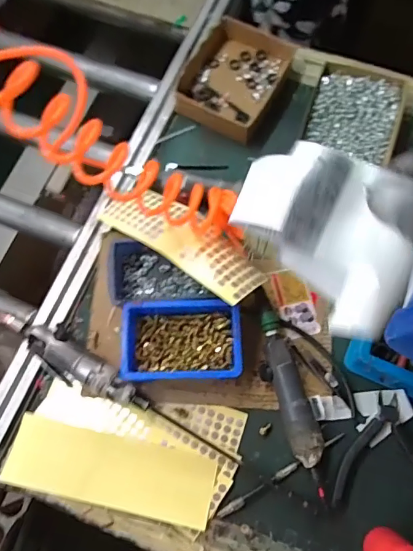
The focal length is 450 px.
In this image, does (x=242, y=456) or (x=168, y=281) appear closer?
(x=242, y=456)

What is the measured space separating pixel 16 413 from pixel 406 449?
1.682 feet

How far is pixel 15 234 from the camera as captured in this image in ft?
3.06

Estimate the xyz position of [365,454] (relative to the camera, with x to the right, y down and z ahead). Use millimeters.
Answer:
(199, 225, 550)

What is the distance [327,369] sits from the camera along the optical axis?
583 mm

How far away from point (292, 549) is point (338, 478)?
0.10m

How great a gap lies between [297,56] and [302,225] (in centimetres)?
54.3

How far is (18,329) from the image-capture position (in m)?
0.60

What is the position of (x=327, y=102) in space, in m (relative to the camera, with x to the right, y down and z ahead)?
(0.185, -0.265, 0.695)

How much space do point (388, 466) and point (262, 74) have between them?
2.003 feet

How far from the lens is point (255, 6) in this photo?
900mm

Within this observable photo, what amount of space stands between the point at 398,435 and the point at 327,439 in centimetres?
8.6

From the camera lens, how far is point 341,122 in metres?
0.69

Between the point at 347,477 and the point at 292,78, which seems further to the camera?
the point at 292,78

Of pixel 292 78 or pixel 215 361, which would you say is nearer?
pixel 215 361

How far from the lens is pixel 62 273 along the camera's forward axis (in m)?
0.67

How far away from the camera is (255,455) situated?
557mm

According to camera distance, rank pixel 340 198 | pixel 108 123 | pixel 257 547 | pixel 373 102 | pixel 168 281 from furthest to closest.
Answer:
pixel 108 123 > pixel 373 102 > pixel 168 281 > pixel 257 547 > pixel 340 198

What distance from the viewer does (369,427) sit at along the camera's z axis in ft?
1.82

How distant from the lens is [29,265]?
951 millimetres

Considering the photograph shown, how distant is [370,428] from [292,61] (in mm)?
578

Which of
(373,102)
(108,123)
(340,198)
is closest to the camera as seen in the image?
(340,198)

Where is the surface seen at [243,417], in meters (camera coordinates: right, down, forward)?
(0.048, 0.186, 0.575)
